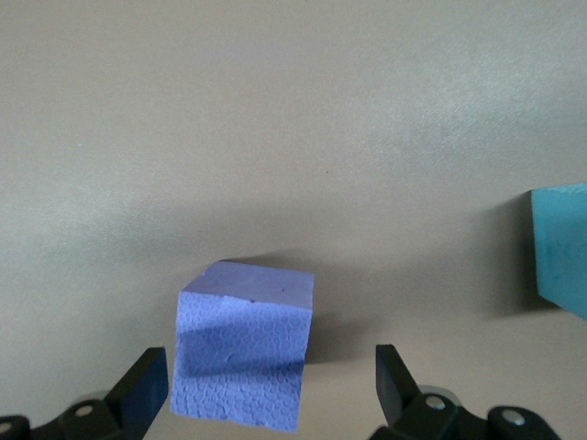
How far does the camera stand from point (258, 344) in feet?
0.49

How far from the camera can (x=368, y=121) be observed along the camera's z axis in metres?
0.19

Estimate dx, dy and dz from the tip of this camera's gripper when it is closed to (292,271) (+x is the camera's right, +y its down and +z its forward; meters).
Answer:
(0.009, -0.031, 0.039)

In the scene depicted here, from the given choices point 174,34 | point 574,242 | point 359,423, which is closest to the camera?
point 574,242

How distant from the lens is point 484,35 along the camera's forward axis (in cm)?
18.4

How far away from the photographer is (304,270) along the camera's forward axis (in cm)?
20.7

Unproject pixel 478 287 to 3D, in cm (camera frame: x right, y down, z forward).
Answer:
(10.5, 3.8, 20.2)

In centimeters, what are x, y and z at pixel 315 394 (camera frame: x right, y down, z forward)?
(1.2, 10.6, 21.7)

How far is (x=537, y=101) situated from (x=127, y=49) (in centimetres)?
22.5

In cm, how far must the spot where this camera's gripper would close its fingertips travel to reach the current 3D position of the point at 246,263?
6.0

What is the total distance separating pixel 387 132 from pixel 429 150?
0.083 ft

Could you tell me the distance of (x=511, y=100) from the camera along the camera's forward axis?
7.40 inches

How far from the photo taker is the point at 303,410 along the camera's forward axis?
21.9cm

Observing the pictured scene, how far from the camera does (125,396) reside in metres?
0.11

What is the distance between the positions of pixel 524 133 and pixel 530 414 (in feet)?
0.49

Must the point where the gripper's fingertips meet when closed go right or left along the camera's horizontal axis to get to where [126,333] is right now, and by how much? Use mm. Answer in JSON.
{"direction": "left", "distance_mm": 95}

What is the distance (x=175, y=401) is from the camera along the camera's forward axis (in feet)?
0.52

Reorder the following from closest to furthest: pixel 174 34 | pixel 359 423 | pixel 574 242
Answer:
pixel 574 242 → pixel 174 34 → pixel 359 423

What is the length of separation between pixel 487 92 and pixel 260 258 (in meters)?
0.15

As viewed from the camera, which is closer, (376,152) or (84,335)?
(376,152)

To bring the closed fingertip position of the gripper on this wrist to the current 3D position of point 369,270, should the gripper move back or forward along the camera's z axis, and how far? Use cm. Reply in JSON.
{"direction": "forward", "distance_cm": 4.1}

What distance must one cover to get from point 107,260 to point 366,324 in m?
0.16

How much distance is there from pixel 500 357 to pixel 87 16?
30.6 centimetres

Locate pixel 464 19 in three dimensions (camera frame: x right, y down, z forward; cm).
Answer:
(8.8, -10.6, 18.4)

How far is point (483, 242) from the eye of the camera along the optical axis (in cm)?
19.9

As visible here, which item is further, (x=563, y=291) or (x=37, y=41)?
(x=37, y=41)

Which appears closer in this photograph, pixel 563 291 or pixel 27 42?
pixel 563 291
